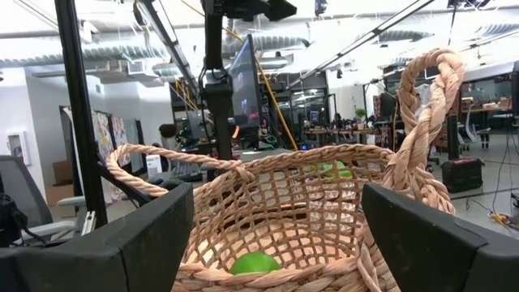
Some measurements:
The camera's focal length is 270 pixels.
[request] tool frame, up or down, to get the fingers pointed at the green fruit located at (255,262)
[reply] Move the gripper down.
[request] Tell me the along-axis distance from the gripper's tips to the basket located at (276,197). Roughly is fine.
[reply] I'd say 26cm.
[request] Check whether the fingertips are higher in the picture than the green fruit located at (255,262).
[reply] Yes.
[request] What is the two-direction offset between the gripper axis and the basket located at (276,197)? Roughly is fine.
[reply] Go 2cm right and 16cm down.
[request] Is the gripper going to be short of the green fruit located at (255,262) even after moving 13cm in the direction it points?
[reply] yes
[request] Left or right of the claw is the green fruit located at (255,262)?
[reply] Looks like left.
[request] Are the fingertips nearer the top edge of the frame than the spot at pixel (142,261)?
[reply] Yes.
